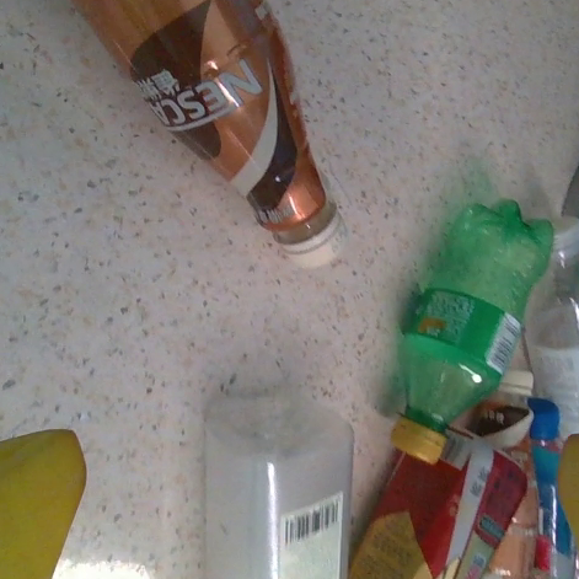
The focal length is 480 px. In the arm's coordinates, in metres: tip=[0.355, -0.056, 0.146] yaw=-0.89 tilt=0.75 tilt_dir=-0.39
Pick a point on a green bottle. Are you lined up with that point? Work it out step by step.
Green bottle: pixel (461, 336)
Spot straight below the gripper: (113, 331)
Offset right in the picture ≈ 0.168 m
Offset up in the picture ≈ -0.018 m
Picture right, in the arm's axes = (cos(yaw), sin(yaw)) = (cos(-0.89), sin(-0.89)) = (0.629, -0.777)
Picture up, in the arm's axes = (-sin(yaw), cos(yaw)) = (0.777, 0.629)
Move = offset right × picture right + offset up × picture up = 0.168 × (0.629, -0.777) + (-0.018) × (0.777, 0.629) = (0.092, -0.142) m
Goal = tip + move = (0.355, -0.056) + (0.092, -0.142) = (0.447, -0.198) m
Length of the move = √(0.092² + (-0.142)²) = 0.169 m
Lined up (within 0.02 m)? 0.169 ≥ 0.02, so no
